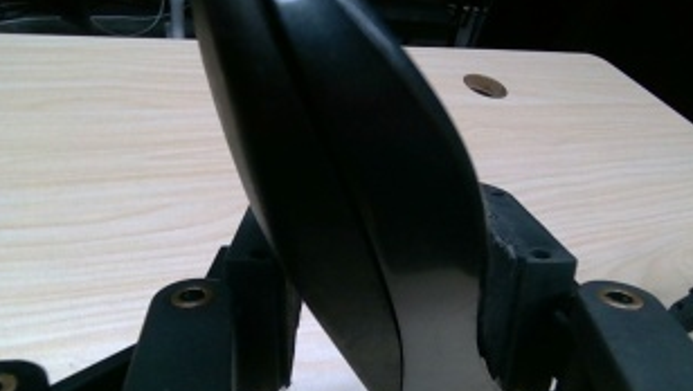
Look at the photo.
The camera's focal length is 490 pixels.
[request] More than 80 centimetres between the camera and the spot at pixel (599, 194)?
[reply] No
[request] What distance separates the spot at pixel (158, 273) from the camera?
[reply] Approximately 26.7 centimetres
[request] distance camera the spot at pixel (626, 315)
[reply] Approximately 7.0 centimetres
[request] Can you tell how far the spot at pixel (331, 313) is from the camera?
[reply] Approximately 7.7 centimetres
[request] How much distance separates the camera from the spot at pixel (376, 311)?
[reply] Approximately 7.5 centimetres
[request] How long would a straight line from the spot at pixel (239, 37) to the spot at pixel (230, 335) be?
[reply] Approximately 3.8 centimetres
